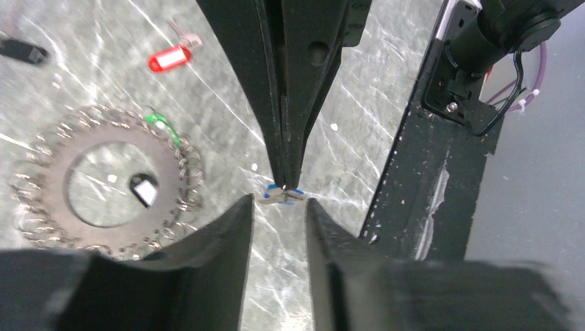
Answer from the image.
> Is it false or true that the small black cylinder at (15,50) lies on the side of the green-tagged key at (163,128) opposite the left?
False.
> If a cursor moved straight across the picture from right to left, would it pass the small black cylinder at (15,50) before the red-tagged key at (169,56)?
No.
> Ranked by vertical place in the image, with rank 1 nearest the top edge, which of the green-tagged key at (163,128) or the small black cylinder at (15,50) has the lower-numbered rank?
The small black cylinder.
> To slide the green-tagged key at (163,128) toward the centre of the photo, which side of it should I push, left or right?
Left.
> Cropping slivers off the image's upper edge, which object is lost sooner, the small black cylinder at (15,50) or the green-tagged key at (163,128)?
The small black cylinder.
